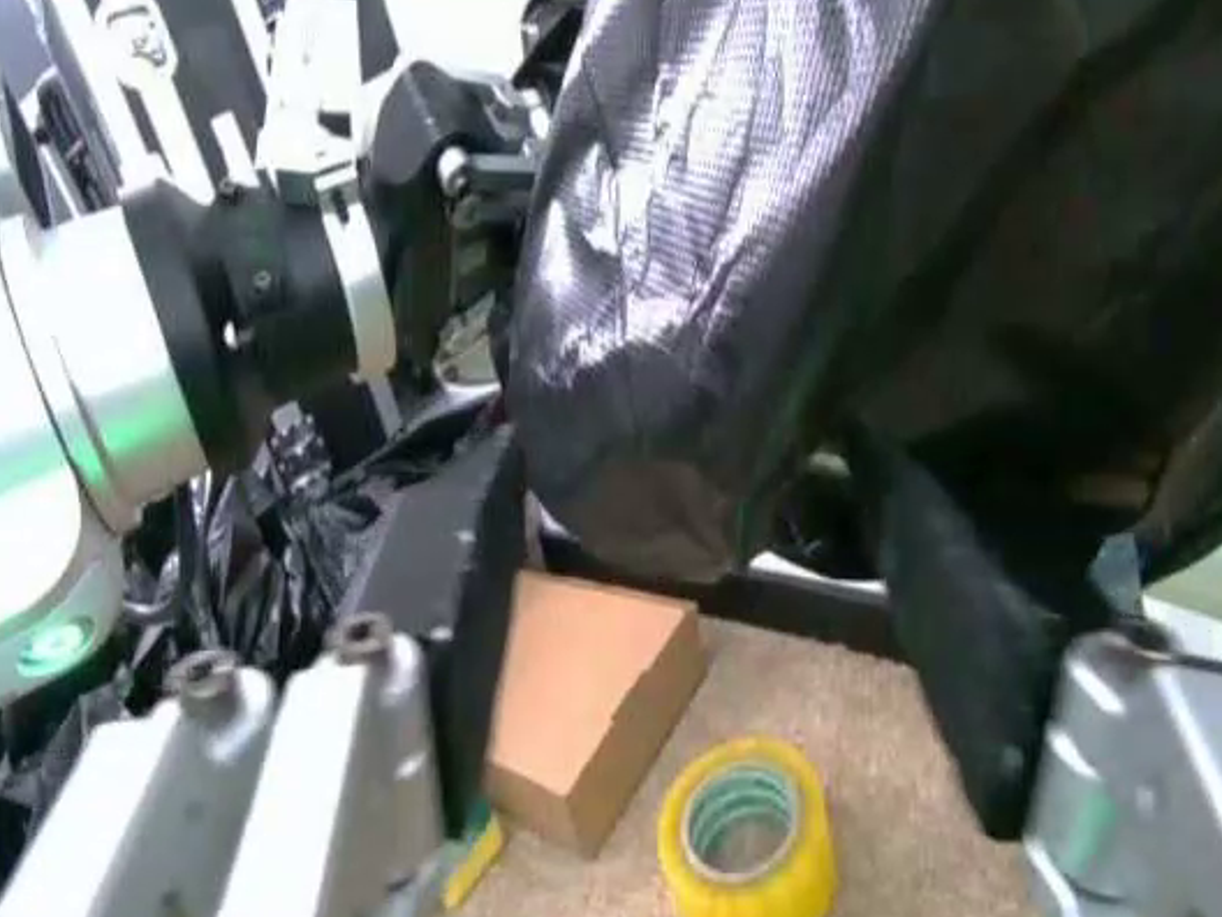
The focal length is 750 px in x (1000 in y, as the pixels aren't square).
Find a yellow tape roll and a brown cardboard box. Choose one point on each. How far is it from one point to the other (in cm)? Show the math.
Yellow tape roll: at (751, 915), depth ~ 48.6 cm
Brown cardboard box: at (602, 672), depth ~ 67.0 cm
Offset across the image ~ 12.7 cm
Depth offset = 67.0 - 48.6 = 18.4 cm
Total distance = sqrt(offset across the image**2 + depth offset**2) = sqrt(12.7**2 + 18.4**2) = 22.4 cm
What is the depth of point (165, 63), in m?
0.972
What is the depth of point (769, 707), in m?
0.658
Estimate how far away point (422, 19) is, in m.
0.720
